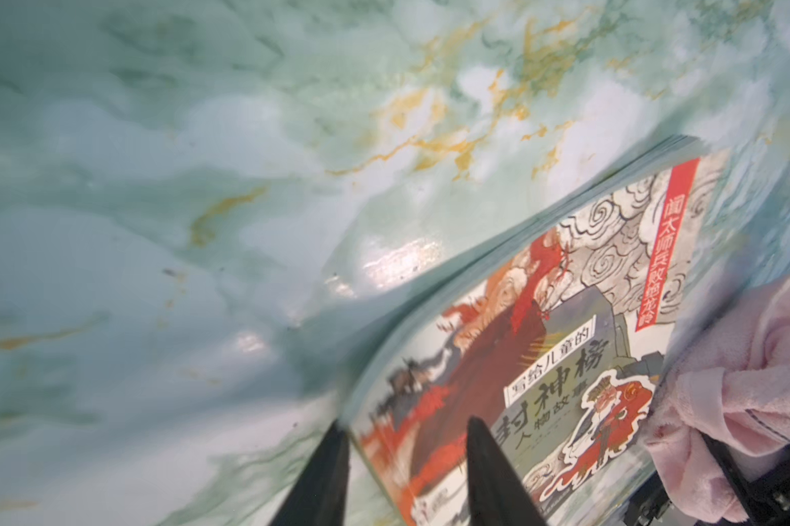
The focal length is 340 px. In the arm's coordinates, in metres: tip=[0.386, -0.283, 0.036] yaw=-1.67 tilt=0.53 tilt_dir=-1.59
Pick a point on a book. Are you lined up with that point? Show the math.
Book: at (535, 344)
Spot straight below the gripper: (388, 416)
Offset right in the picture: about 0.061 m
Offset up in the picture: about 0.000 m
Picture right, in the arm's axes = (cos(yaw), sin(yaw)) = (cos(-1.67), sin(-1.67)) = (-0.099, -0.995)
Picture up, in the arm's axes = (-sin(yaw), cos(yaw)) = (0.995, -0.099)
Move = offset right * picture right + offset up * picture up = 0.061 * (-0.099, -0.995) + 0.000 * (0.995, -0.099) = (-0.006, -0.061) m
Target = tip + move = (0.386, -0.283) + (-0.006, -0.061) = (0.380, -0.344) m
Length of the move = sqrt((-0.006)^2 + (-0.061)^2) = 0.061 m
Lined up (within 0.02 m)? 0.061 >= 0.02, so no
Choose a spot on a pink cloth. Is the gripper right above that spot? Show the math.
Pink cloth: at (768, 384)
Spot straight below the gripper: (388, 416)
Offset right in the picture: about 0.232 m
Offset up in the picture: about -0.071 m, ignoring height (the point only appears above the landing spot because of the viewpoint)
Picture right, in the arm's axes = (cos(yaw), sin(yaw)) = (cos(-1.67), sin(-1.67)) = (-0.099, -0.995)
Picture up, in the arm's axes = (-sin(yaw), cos(yaw)) = (0.995, -0.099)
Move = offset right * picture right + offset up * picture up = 0.232 * (-0.099, -0.995) + (-0.071) * (0.995, -0.099) = (-0.094, -0.224) m
Target = tip + move = (0.386, -0.283) + (-0.094, -0.224) = (0.292, -0.507) m
Length of the move = sqrt((-0.094)^2 + (-0.224)^2) = 0.243 m
Lined up (within 0.02 m)? 0.243 >= 0.02, so no
